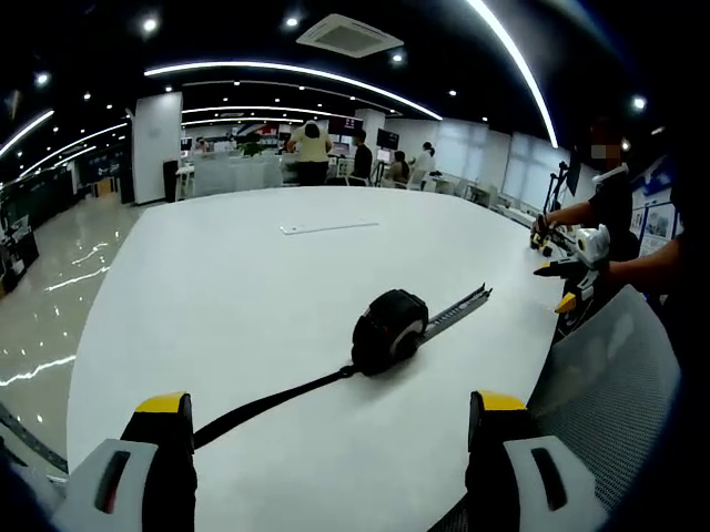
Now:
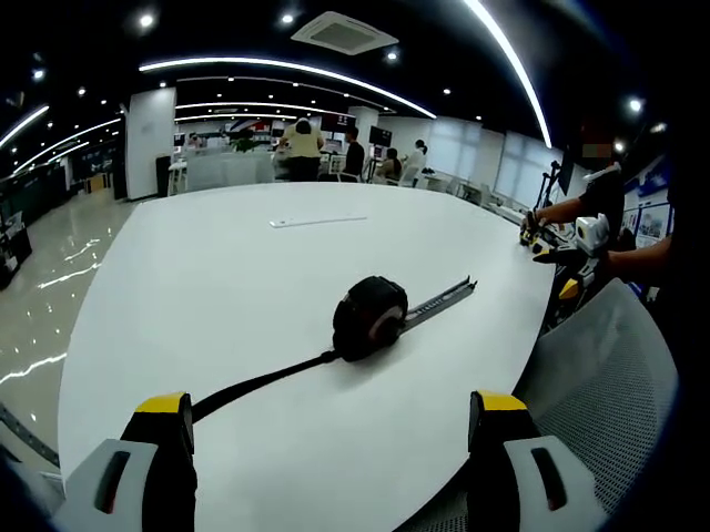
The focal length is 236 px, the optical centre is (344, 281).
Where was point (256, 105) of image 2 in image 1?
[263, 109]
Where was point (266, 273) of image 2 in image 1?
[280, 282]
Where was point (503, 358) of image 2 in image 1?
[518, 367]
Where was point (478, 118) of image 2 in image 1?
[484, 119]
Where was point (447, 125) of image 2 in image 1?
[454, 127]
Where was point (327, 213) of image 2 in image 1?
[339, 219]
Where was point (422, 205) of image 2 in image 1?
[432, 209]
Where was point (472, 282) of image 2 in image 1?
[486, 289]
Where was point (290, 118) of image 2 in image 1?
[296, 121]
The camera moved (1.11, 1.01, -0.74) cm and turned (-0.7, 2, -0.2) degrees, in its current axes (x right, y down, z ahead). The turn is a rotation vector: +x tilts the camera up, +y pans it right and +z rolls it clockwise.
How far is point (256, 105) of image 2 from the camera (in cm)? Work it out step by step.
In image 1: (263, 109)
Lens distortion: too large to triangulate
Depth by eye ≈ 523.4 cm
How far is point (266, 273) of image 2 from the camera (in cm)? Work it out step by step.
In image 1: (280, 282)
Lens distortion: small
Corrected for the turn = (280, 282) rotated by (0.7, -2, 0.2) degrees = (271, 279)
Shift in y = 279 - 273 = 6 px, too small to triangulate
Depth by eye ≈ 36.7 cm
